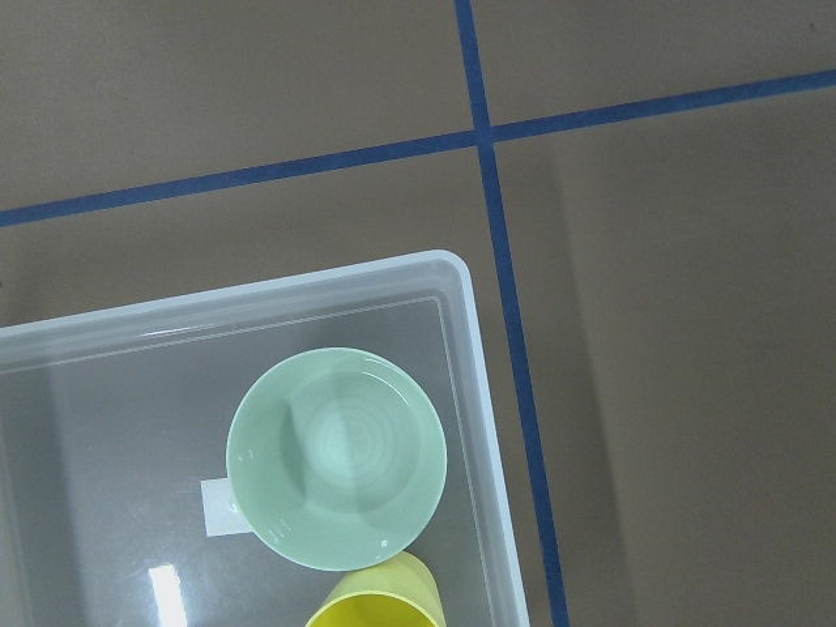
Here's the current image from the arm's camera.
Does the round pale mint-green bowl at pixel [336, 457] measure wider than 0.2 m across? no
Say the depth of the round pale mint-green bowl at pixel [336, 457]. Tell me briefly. It's 0.37 m away.
